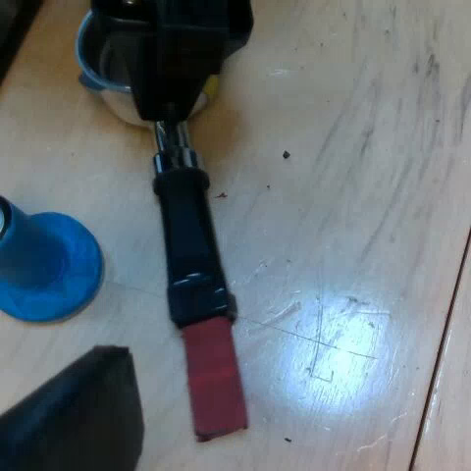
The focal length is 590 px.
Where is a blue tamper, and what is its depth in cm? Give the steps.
Location: (51, 257)
Endpoints: (51, 213), (51, 320)
Span in pixels = 320 - 213 = 107 px
Actual span: about 4.8 cm
Depth = focal length * actual span / span in pixels = 590 * 4.8 / 107 = 26.5 cm
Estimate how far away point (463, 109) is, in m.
0.32
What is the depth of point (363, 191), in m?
0.30
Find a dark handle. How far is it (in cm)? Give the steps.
Location: (197, 287)
Endpoints: (182, 169), (201, 320)
Span in pixels = sqrt((201 - 182)^2 + (320 - 169)^2) = 152 px
Actual span: about 6.9 cm
Depth = focal length * actual span / span in pixels = 590 * 6.9 / 152 = 26.8 cm
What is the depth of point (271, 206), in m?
0.29
